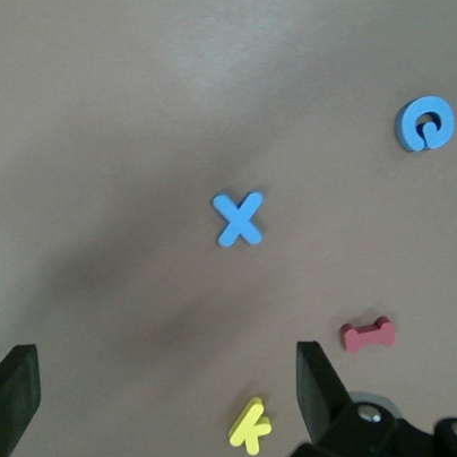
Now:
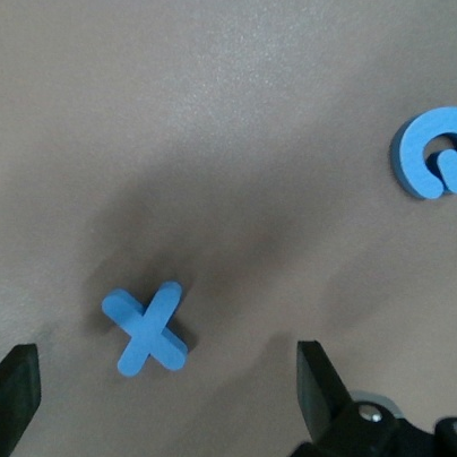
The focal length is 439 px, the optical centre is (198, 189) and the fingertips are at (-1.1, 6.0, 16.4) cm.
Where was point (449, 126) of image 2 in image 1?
[431, 107]
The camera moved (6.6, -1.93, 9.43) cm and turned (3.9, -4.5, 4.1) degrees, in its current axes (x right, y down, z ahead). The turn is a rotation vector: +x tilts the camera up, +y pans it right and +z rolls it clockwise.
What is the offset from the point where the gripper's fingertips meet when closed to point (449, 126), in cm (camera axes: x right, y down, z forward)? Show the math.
Same point in image 1: (431, 107)
Lens distortion: small, but the point shifts too little to triangulate reliably
Depth by eye ≈ 15.0 cm
Right of the camera = (x − centre x) × depth / focal length = (449 − 198) × 15.0 / 439 = 8.6 cm
Down from the camera = (y − centre y) × depth / focal length = (126 − 189) × 15.0 / 439 = -2.2 cm
Offset = (right, down, depth) − fingertips = (8.6, -2.2, 15.0) − (-1.1, 6.0, 16.4) = (9.7, -8.2, -1.4) cm
Between the fingers? no
